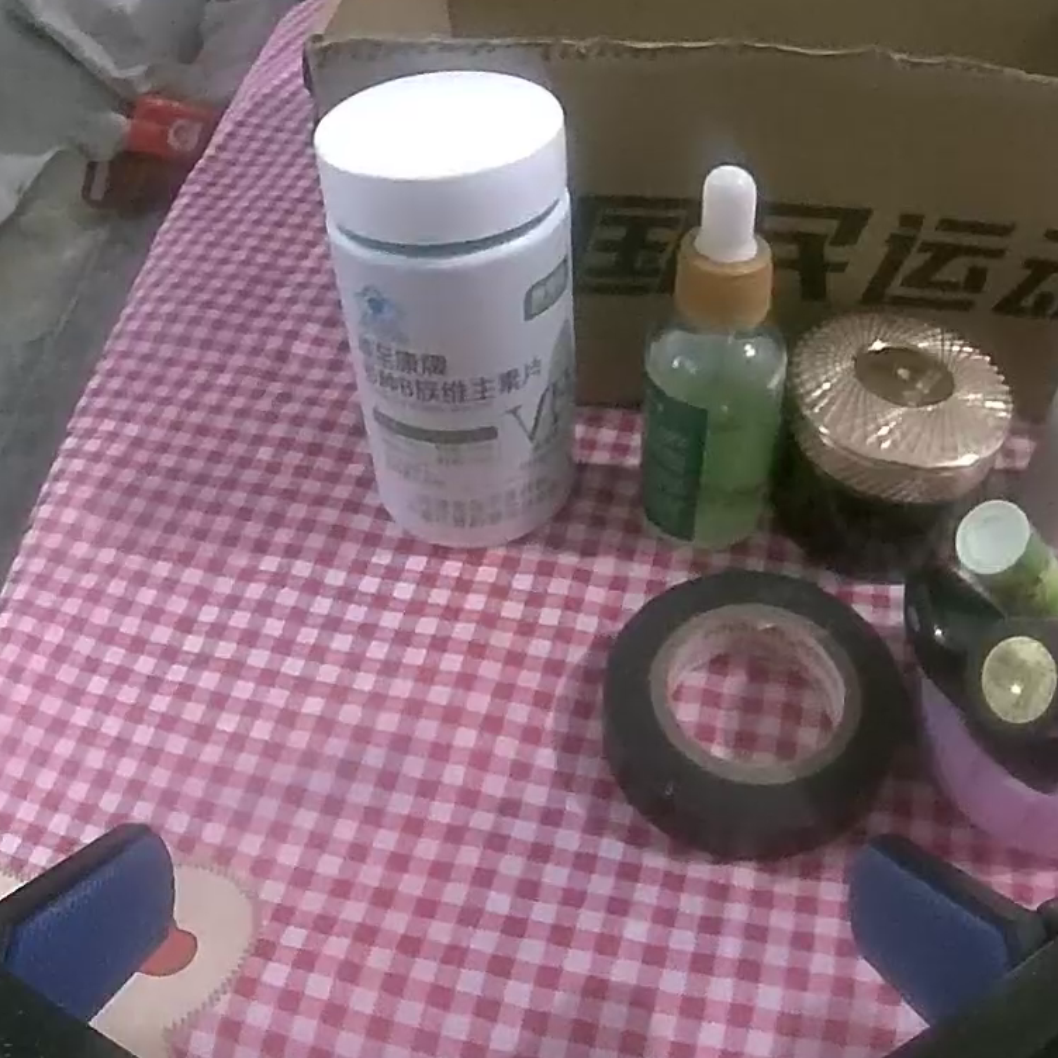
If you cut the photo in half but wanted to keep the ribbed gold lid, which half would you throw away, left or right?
left
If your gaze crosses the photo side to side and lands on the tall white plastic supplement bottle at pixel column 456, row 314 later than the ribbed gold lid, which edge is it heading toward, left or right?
left
